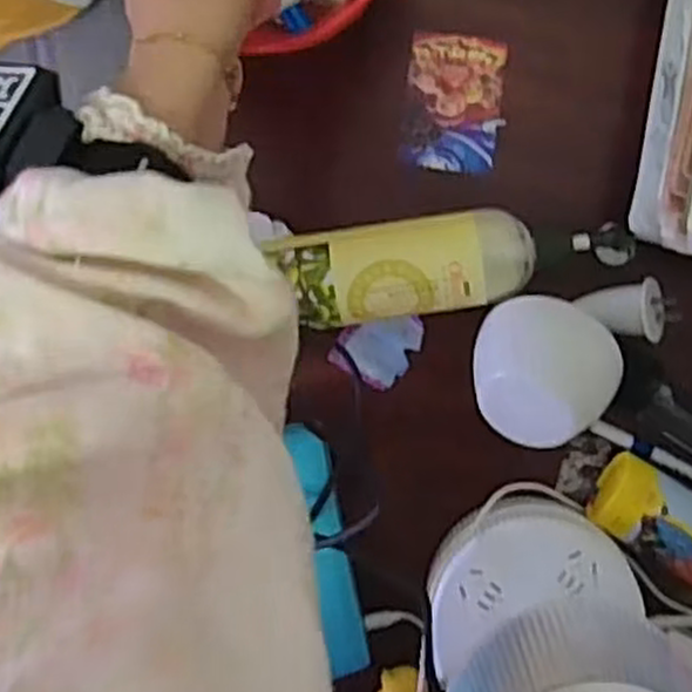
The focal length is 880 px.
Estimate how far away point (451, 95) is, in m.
0.57
